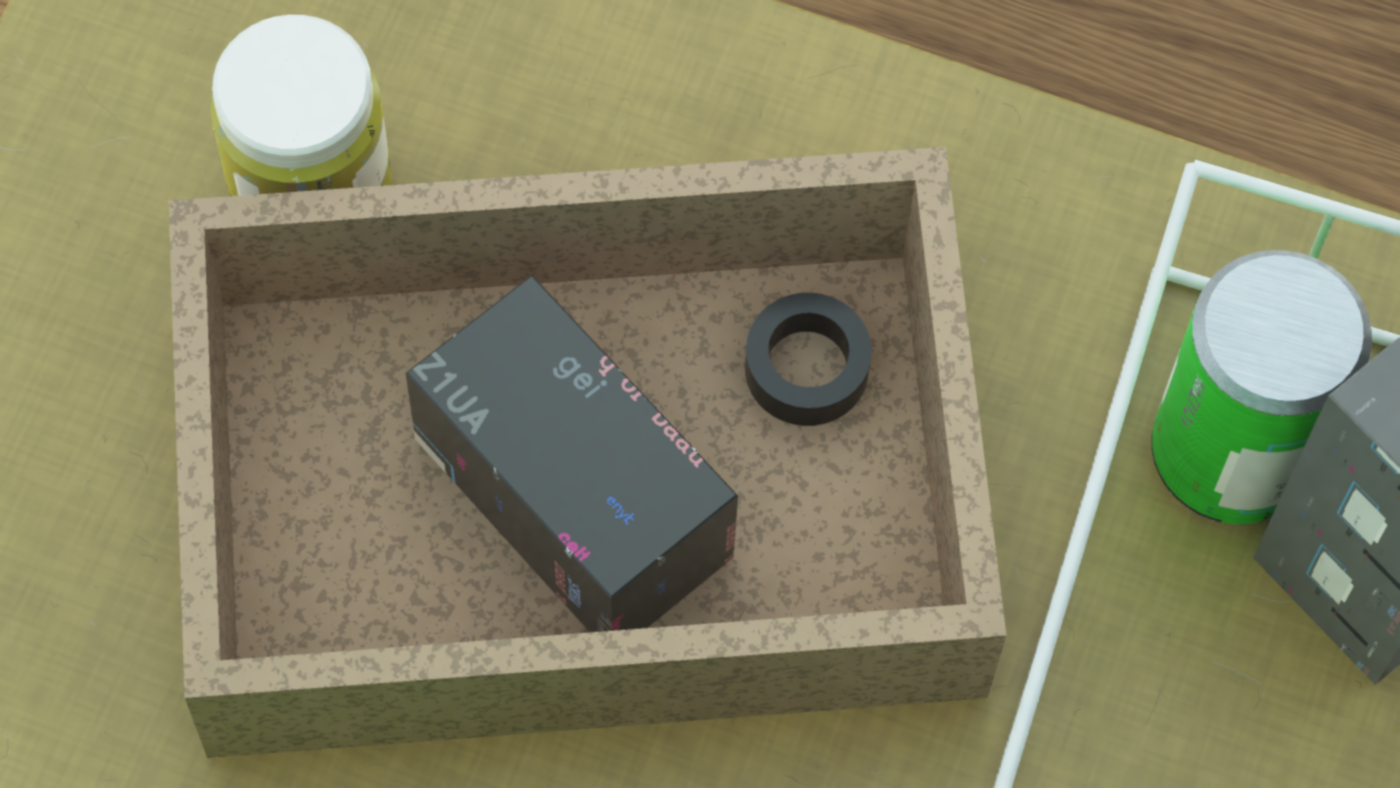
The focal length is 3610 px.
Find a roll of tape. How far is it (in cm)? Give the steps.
Pixel: (814, 320)
Opposite edges: (799, 424), (815, 293)
Apparent size = √((815 - 799)² + (424 - 293)²) = 132 px
True size ≈ 5.3 cm
Depth = focal length · true size / apparent size = 3610 · 5.3 / 132 = 144.9 cm
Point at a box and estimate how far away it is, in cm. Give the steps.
Pixel: (572, 462)
Opposite edges: (456, 334), (689, 592)
Apparent size = √((689 - 456)² + (592 - 334)²) = 348 px
True size ≈ 13.4 cm
Depth = focal length · true size / apparent size = 3610 · 13.4 / 348 = 139.0 cm
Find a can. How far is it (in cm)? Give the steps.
Pixel: (1255, 381)
Opposite edges: (1183, 340), (1315, 422)
Apparent size = √((1315 - 1183)² + (422 - 340)²) = 155 px
True size ≈ 5.7 cm
Depth = focal length · true size / apparent size = 3610 · 5.7 / 155 = 132.8 cm
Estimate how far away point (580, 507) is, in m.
1.34
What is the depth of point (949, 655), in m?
1.34
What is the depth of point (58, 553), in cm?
140.8
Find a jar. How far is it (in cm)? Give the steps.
Pixel: (298, 110)
Opposite edges: (292, 15), (304, 190)
Apparent size = √((304 - 292)² + (190 - 15)²) = 175 px
True size ≈ 6.8 cm
Depth = focal length · true size / apparent size = 3610 · 6.8 / 175 = 140.3 cm
